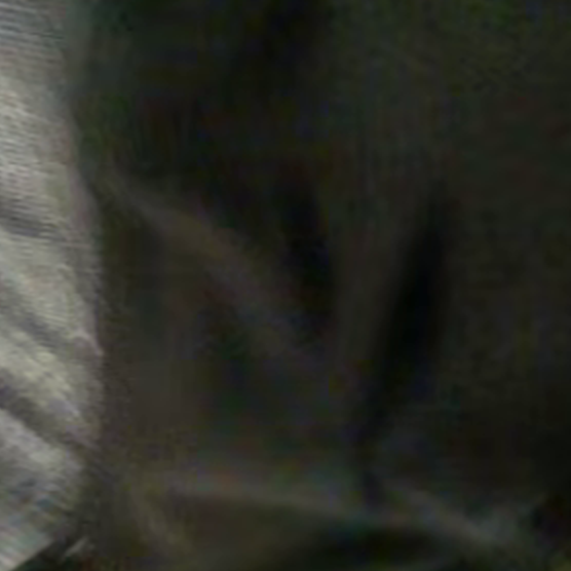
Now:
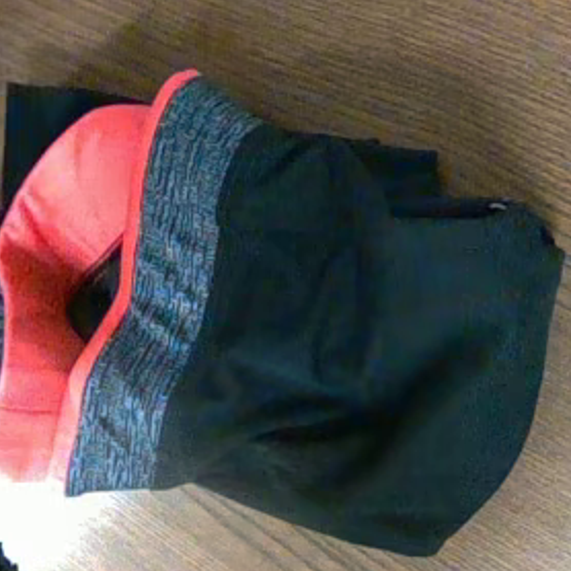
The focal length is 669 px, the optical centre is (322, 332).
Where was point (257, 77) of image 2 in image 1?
out of view
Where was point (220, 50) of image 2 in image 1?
out of view
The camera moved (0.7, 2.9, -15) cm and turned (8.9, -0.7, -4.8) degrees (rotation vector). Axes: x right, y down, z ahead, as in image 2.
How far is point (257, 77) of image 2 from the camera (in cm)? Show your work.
Same point in image 1: out of view, so can't triangulate
Depth by eye ≈ 29.9 cm
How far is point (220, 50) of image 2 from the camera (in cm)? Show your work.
Same point in image 1: out of view, so can't triangulate
Depth by eye ≈ 30.4 cm
